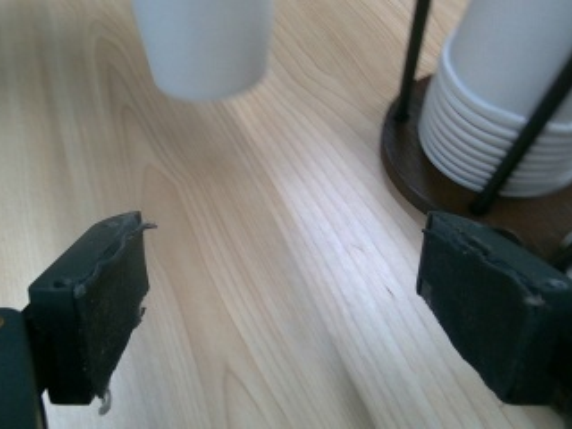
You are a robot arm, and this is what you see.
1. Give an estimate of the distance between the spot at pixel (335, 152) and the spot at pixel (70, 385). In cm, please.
Just about 18.0 cm.
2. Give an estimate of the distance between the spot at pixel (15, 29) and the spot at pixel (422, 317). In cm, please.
Just about 38.1 cm.
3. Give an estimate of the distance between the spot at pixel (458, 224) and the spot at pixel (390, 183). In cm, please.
Just about 11.7 cm.
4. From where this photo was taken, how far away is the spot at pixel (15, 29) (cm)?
It's roughly 31.1 cm from the lens.
